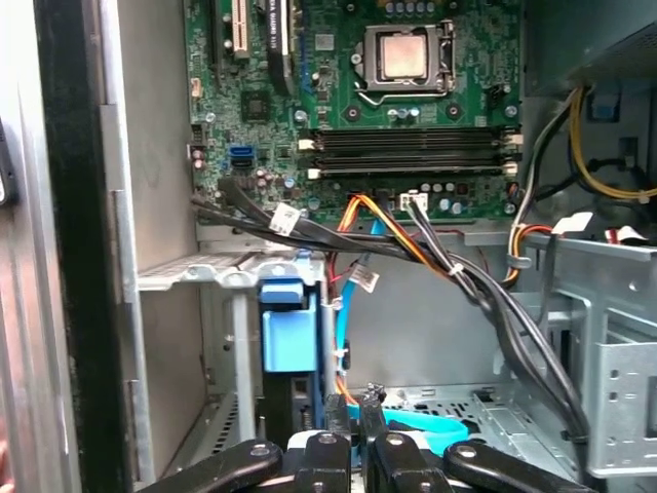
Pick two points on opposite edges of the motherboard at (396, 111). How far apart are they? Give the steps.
Actual size ≈ 24.5 cm
Endpoints: (190, 111), (519, 111)
Size in the image = 519 − 190 = 329 px
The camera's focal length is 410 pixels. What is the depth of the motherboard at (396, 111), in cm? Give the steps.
Depth = focal length × actual size / size in the image = 410 × 24.5 / 329 = 30.5 cm
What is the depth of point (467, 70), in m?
0.30
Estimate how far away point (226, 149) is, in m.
0.30
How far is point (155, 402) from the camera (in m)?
0.23
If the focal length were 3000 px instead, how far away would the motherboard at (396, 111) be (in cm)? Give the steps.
Depth = focal length × actual size / size in the image = 3000 × 24.5 / 329 = 223.4 cm
